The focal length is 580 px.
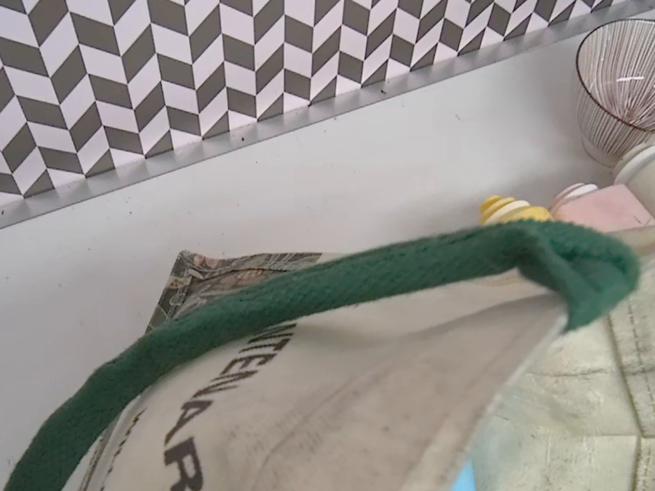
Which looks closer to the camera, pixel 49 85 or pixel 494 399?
pixel 494 399

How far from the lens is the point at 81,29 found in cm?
41.9

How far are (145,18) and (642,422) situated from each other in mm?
395

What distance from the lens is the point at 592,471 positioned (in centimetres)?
30.6

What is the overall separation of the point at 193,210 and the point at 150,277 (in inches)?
3.09

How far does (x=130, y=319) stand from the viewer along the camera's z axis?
16.78 inches

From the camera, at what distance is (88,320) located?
1.382 ft

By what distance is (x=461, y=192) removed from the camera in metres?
0.58

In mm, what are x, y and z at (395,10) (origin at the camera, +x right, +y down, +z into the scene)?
(53, -184, 570)

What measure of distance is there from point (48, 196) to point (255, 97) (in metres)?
0.20

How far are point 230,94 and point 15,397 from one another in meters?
0.30

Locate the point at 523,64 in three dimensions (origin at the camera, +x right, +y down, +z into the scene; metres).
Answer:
(0.196, -0.165, 0.688)

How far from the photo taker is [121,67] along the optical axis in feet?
1.49

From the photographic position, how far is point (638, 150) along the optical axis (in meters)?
0.47

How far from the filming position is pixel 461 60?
658mm

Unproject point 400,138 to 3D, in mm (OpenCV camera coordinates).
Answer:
(65, -89, 603)

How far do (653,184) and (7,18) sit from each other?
0.45 metres

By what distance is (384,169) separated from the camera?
578 millimetres

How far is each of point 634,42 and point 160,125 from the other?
423 mm
